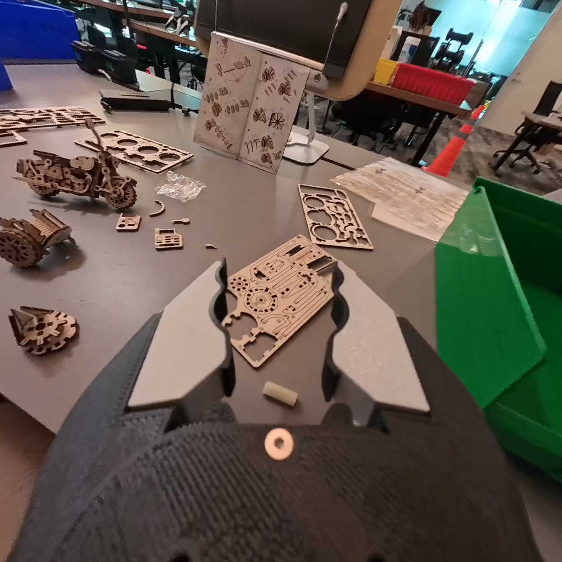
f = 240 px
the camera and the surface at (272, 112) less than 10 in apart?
no

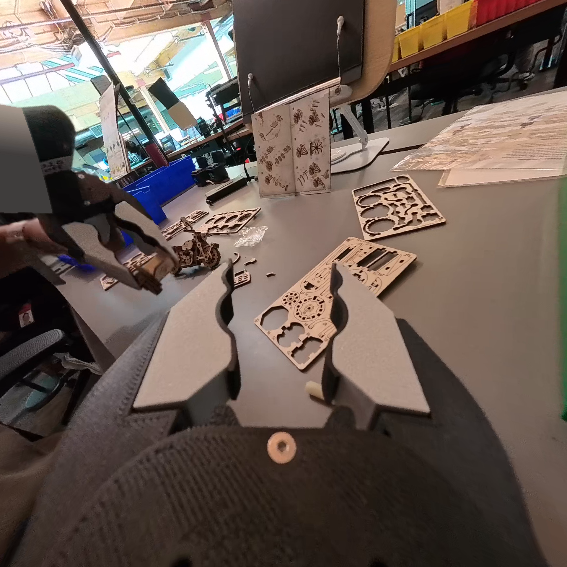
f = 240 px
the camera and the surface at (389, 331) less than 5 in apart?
yes

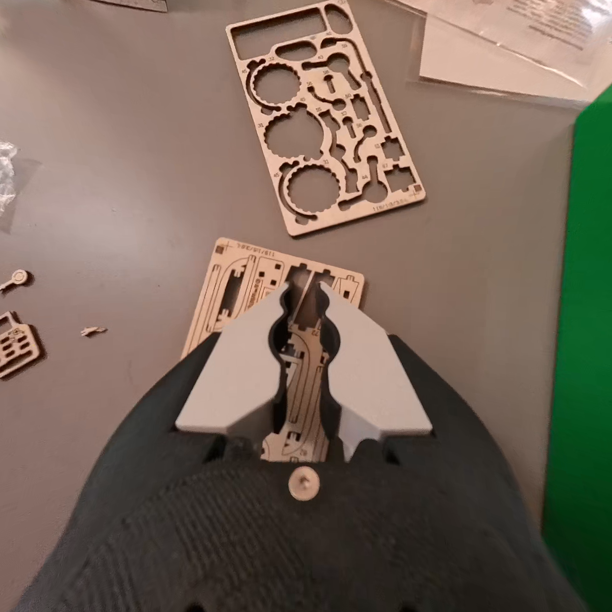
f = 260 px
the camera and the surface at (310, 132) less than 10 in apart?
yes

